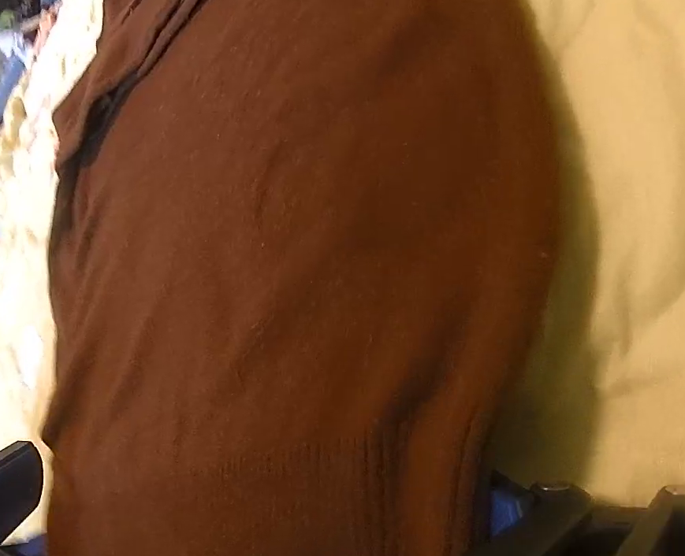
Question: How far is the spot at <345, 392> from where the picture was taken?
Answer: About 16.9 centimeters

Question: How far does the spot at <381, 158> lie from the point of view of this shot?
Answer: About 18.6 centimeters

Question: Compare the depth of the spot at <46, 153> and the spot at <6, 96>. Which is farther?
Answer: The spot at <6, 96>

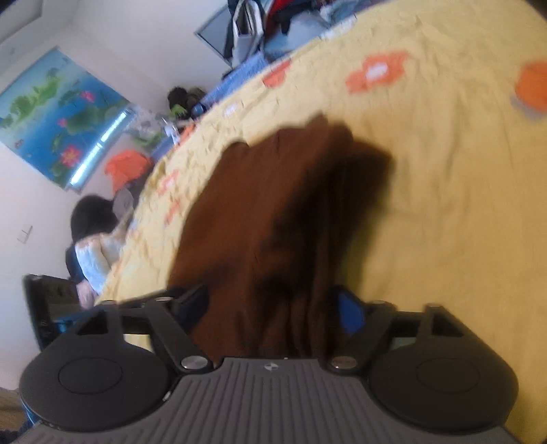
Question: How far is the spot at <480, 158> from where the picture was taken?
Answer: About 11.9 centimeters

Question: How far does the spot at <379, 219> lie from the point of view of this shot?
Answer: About 16.1 centimeters

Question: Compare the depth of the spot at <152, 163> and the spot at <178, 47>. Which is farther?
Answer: The spot at <178, 47>

